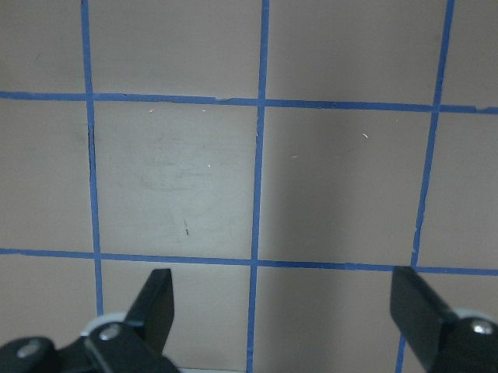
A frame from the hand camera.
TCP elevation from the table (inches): 14
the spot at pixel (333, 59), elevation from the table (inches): 0
